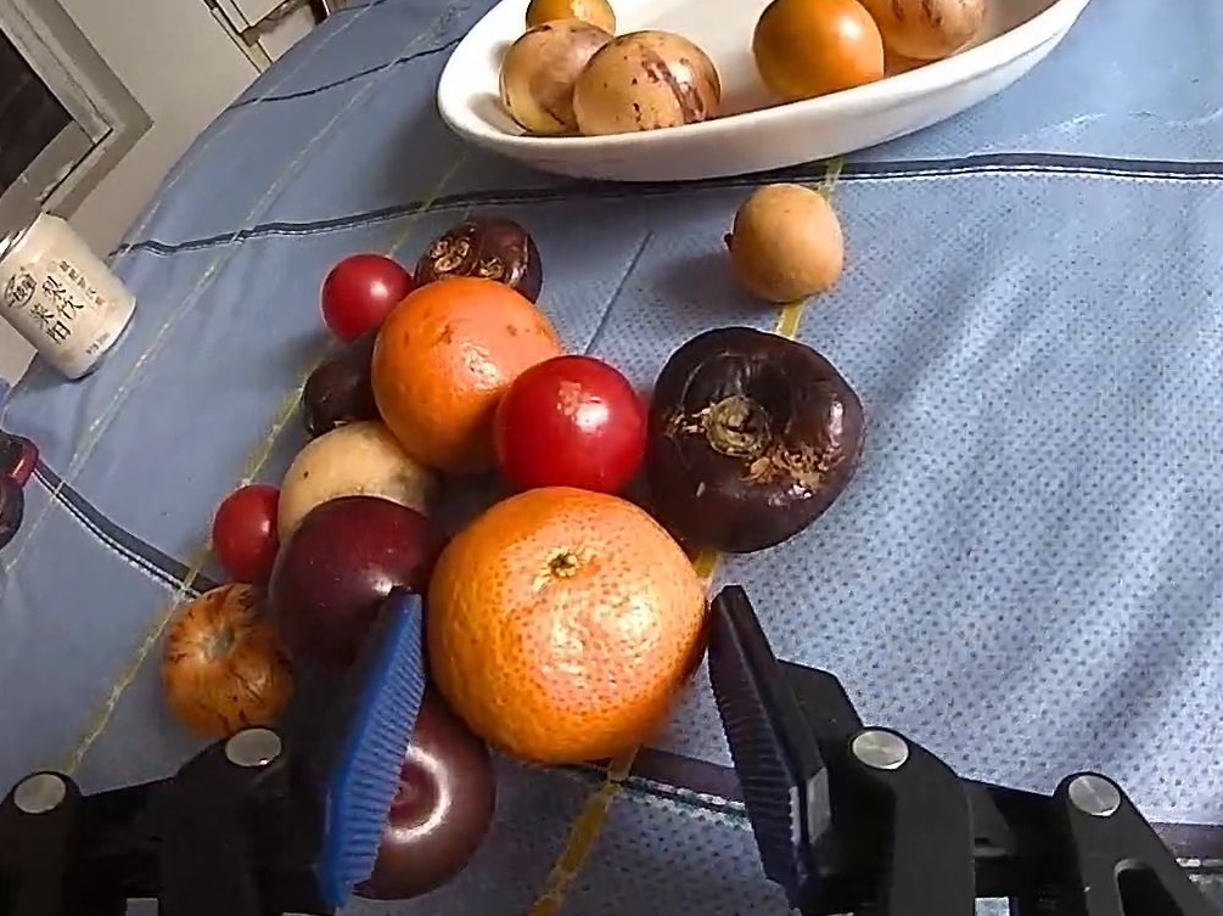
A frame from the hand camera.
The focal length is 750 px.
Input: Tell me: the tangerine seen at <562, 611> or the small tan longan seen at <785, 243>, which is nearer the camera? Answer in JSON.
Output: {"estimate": "tangerine"}
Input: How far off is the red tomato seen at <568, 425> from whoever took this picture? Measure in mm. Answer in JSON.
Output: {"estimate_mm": 134}
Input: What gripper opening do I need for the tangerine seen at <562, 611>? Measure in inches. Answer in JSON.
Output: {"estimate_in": 1.7}
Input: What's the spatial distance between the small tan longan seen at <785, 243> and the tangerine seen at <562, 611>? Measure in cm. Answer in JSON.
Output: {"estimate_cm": 9.8}
